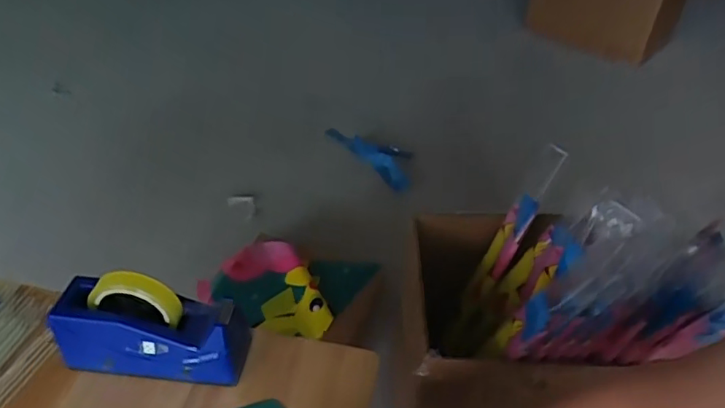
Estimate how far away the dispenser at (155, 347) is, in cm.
61.4
